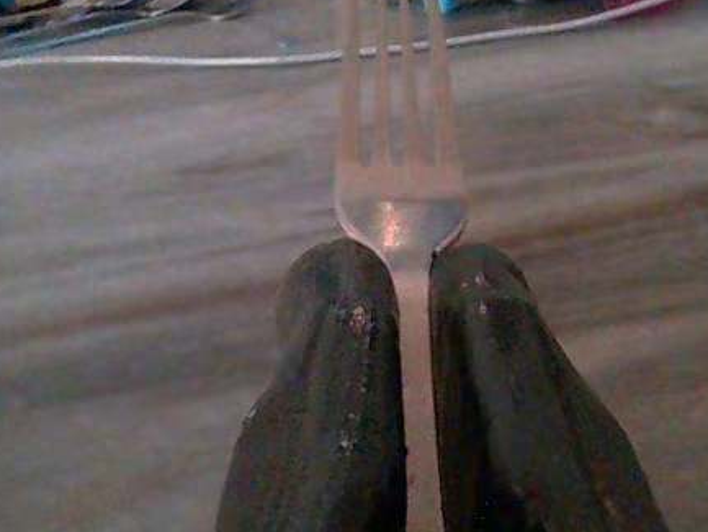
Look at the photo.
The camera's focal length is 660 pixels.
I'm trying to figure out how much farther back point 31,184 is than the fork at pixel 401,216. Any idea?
About 10.3cm.
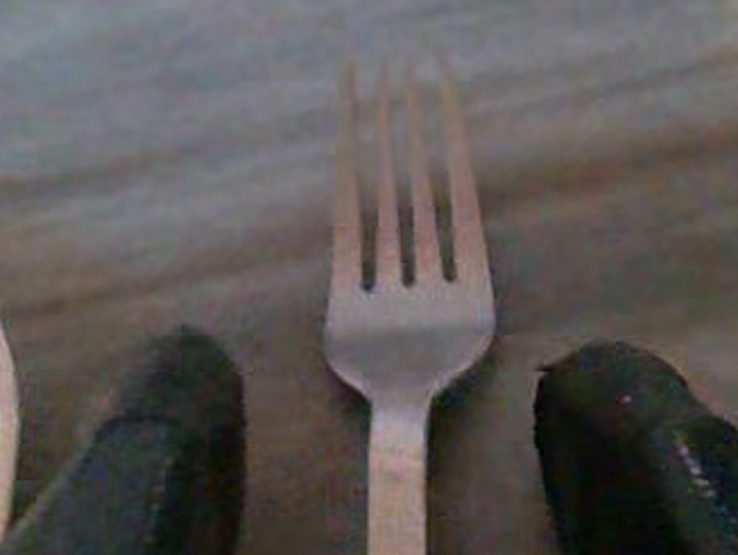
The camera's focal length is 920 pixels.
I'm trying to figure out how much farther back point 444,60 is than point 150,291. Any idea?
About 3.1cm.
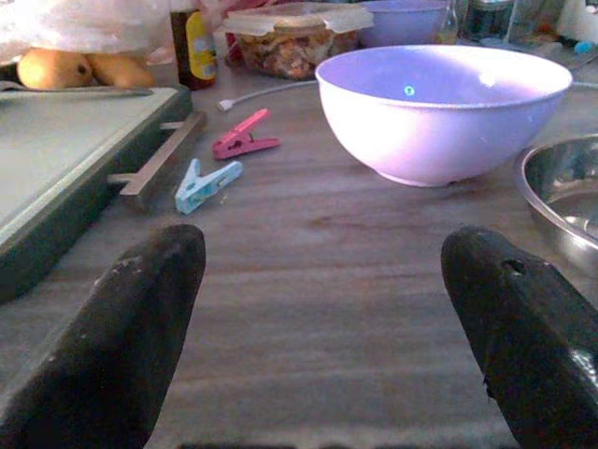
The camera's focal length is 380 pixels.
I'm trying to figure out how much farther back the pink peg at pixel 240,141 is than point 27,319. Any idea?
About 11.6cm.
